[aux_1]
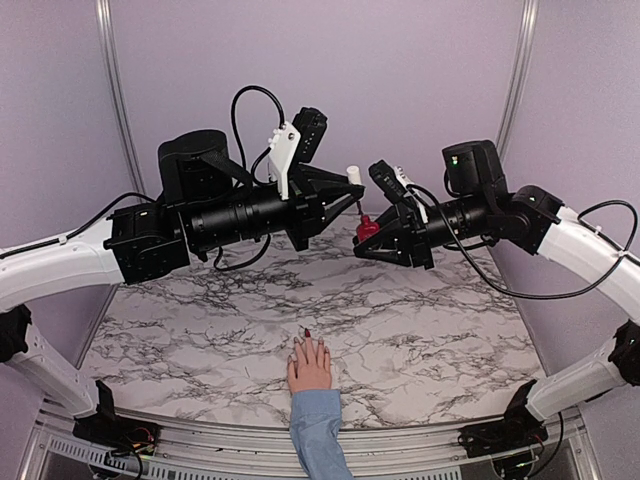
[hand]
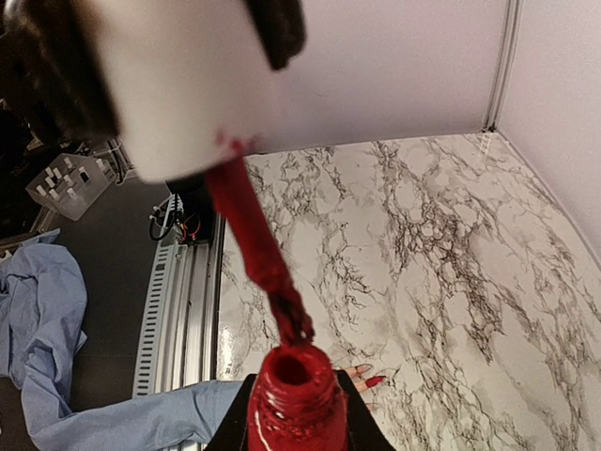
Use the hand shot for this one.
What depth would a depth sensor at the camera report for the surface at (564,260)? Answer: 450 mm
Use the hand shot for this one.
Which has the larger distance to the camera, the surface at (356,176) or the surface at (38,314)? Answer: the surface at (356,176)
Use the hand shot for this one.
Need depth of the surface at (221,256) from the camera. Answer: 557 mm
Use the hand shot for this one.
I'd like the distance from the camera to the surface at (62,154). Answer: 806 mm
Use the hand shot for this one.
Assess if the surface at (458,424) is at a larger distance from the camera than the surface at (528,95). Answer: no
